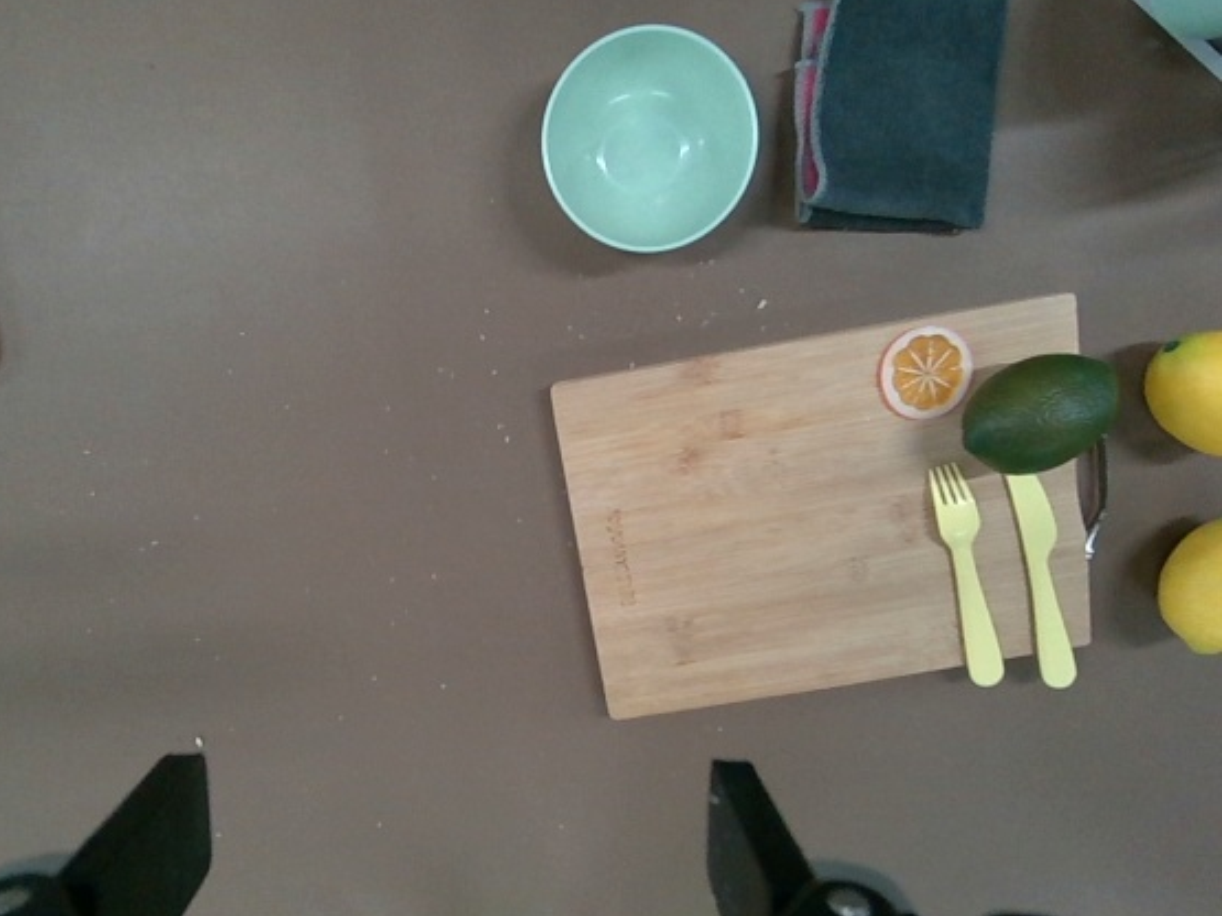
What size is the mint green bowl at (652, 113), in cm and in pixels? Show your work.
Actual size ≈ 12.1 cm
Opposite edges: (650, 25), (650, 252)
Size in the image = 252 - 25 = 227 px
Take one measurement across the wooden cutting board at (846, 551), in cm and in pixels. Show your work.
Actual size ≈ 23.5 cm
Opposite edges: (811, 338), (868, 679)
Size in the image = sqrt((868 - 811)^2 + (679 - 338)^2) = 346 px
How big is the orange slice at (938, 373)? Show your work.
Actual size ≈ 5.7 cm
Opposite edges: (879, 373), (972, 373)
Size in the image = 972 - 879 = 93 px
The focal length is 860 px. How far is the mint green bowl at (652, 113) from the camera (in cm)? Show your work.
Distance = focal length * actual size / size in the image = 860 * 12.1 / 227 = 45.8 cm
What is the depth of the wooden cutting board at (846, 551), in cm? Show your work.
Distance = focal length * actual size / size in the image = 860 * 23.5 / 346 = 58.4 cm
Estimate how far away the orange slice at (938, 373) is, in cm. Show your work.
Distance = focal length * actual size / size in the image = 860 * 5.7 / 93 = 52.7 cm
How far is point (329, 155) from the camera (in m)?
0.53
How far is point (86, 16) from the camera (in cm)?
51.7
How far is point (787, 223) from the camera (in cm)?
52.7
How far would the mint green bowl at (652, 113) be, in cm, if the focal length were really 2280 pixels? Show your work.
Distance = focal length * actual size / size in the image = 2280 * 12.1 / 227 = 121.5 cm
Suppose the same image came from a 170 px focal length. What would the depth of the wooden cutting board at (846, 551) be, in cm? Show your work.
Distance = focal length * actual size / size in the image = 170 * 23.5 / 346 = 11.5 cm
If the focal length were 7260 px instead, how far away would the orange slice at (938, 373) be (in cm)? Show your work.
Distance = focal length * actual size / size in the image = 7260 * 5.7 / 93 = 445.0 cm
